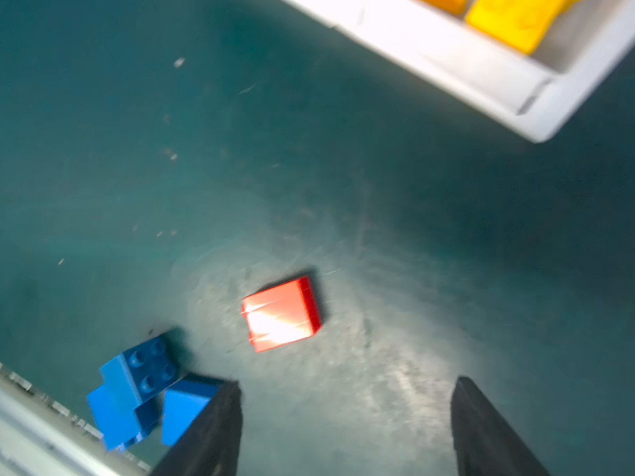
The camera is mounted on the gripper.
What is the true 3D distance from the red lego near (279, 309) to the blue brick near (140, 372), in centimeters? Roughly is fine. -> around 10 cm
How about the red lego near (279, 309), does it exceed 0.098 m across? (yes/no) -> no
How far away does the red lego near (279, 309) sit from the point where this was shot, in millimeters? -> around 210 mm
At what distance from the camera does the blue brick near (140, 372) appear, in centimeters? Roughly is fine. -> around 22 cm
